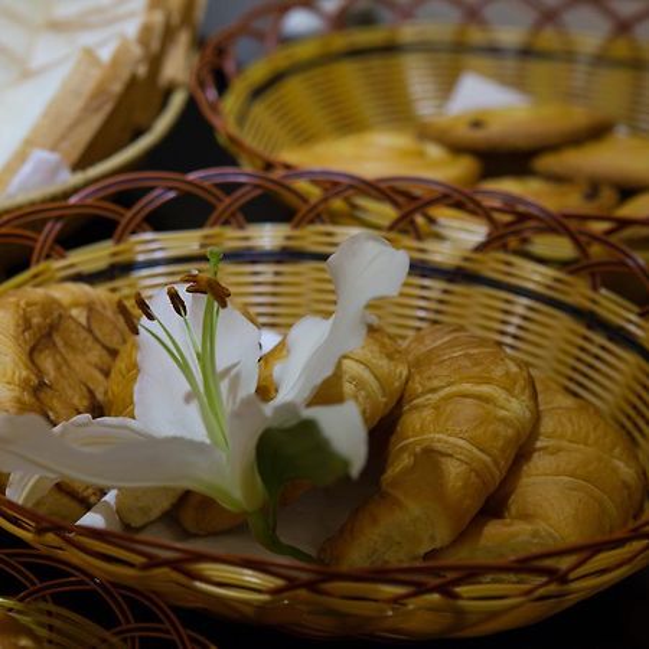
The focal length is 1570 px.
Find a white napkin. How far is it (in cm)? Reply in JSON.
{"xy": [482, 94], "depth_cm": 114.3}
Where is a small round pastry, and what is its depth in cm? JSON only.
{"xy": [387, 157], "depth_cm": 100.1}
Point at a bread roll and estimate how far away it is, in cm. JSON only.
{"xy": [440, 447], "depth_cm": 65.6}
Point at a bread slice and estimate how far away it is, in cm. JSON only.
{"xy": [100, 101], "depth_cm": 90.3}
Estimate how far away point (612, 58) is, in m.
1.158
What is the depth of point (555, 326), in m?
0.785
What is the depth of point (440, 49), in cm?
118.2
